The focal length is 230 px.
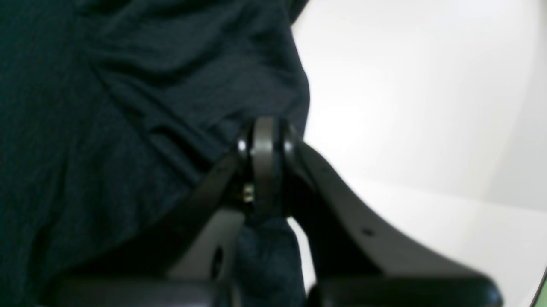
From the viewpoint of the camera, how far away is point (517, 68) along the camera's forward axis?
0.198 meters

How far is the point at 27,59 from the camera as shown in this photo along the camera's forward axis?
118mm

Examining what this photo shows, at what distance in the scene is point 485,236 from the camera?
0.180 m

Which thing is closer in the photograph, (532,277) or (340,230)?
(340,230)

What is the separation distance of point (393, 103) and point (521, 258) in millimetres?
173

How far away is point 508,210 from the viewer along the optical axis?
188mm

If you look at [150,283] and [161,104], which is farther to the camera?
[161,104]

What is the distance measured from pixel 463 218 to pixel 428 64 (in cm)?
11.9

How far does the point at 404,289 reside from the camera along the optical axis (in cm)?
3.7

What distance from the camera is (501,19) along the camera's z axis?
19.6 cm

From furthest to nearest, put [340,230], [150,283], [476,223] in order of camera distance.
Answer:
1. [476,223]
2. [340,230]
3. [150,283]

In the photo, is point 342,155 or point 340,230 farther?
point 342,155

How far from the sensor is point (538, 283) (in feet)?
0.636

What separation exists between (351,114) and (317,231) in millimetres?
100

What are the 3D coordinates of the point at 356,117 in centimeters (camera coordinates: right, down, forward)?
(5.5, -2.4, 15.6)

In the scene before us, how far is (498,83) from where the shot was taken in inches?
7.52

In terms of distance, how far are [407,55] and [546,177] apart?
0.570 feet

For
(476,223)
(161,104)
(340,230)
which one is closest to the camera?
(340,230)

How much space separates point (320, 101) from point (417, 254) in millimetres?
114

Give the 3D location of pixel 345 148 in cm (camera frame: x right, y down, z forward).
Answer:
(4.6, -0.4, 15.3)

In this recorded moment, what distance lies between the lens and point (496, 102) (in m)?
0.189

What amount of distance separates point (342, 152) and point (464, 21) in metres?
0.154

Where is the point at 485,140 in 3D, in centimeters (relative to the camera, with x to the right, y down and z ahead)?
(16.8, -1.1, 18.4)
